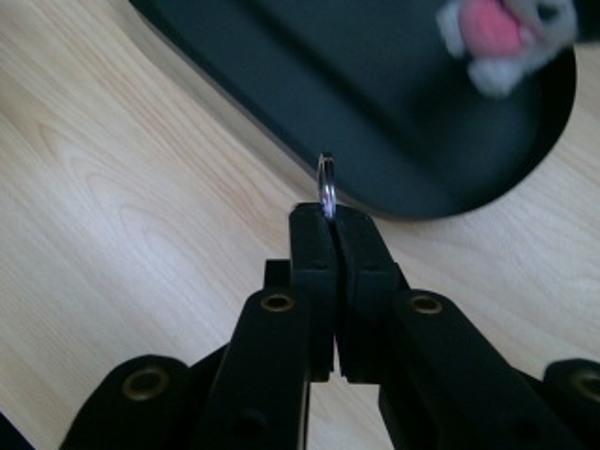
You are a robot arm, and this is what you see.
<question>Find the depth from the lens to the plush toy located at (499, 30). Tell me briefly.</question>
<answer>6.3 inches or so.</answer>
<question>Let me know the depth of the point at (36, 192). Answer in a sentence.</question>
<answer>The camera is 9.8 inches from the point at (36, 192).</answer>
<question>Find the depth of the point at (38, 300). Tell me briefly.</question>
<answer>About 9.6 inches.</answer>
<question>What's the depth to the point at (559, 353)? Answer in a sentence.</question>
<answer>That's 8.9 inches.</answer>
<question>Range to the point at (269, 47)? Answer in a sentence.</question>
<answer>It's 9.7 inches away.</answer>
